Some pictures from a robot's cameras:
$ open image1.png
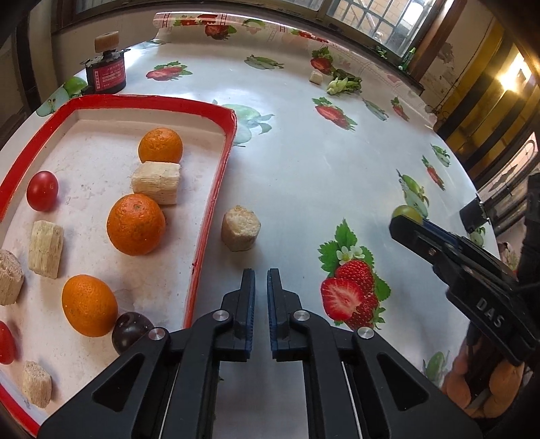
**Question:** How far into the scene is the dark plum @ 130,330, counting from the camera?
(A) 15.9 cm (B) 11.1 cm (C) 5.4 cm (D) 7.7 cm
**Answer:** D

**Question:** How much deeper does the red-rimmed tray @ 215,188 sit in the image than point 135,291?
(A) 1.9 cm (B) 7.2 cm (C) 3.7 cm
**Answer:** C

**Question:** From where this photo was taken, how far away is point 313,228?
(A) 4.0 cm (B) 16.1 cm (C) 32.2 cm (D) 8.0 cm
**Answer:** B

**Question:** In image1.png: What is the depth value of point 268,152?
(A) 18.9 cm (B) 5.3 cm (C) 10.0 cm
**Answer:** A

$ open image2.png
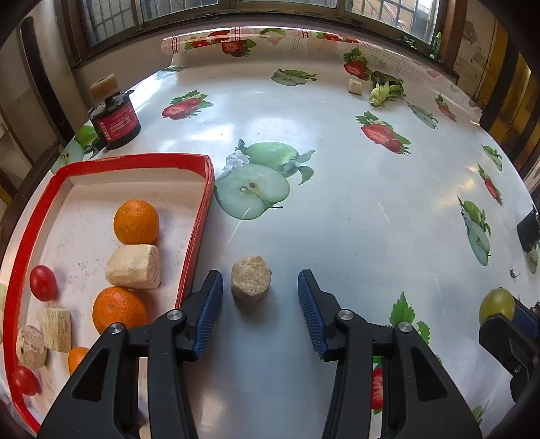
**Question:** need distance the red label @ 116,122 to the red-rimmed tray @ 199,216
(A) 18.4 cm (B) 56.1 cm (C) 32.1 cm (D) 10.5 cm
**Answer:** A

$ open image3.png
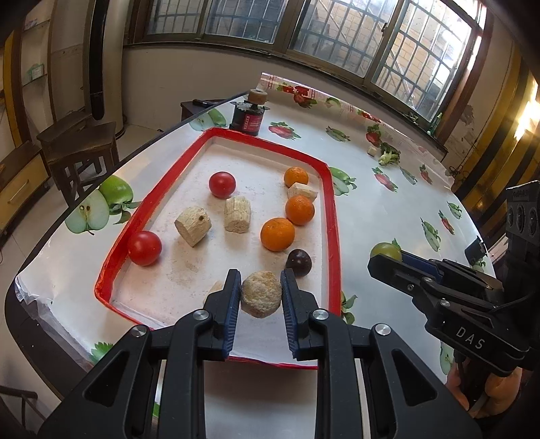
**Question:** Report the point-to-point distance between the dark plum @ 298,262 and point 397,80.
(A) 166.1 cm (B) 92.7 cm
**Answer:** A

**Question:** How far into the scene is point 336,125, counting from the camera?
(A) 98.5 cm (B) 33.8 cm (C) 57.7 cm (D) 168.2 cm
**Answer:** C

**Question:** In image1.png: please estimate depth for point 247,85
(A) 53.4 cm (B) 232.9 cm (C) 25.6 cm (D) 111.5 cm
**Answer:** C

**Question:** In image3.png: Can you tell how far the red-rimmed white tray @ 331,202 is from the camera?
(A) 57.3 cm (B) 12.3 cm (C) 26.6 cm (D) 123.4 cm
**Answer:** C

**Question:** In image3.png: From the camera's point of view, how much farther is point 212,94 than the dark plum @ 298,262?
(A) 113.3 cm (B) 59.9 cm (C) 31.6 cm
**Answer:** A

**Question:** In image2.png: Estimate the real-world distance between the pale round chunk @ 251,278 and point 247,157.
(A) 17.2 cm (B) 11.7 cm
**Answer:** B

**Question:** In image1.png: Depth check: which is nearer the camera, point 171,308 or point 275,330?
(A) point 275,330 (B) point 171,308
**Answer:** A

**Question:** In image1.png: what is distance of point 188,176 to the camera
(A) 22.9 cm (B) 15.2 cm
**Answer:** B

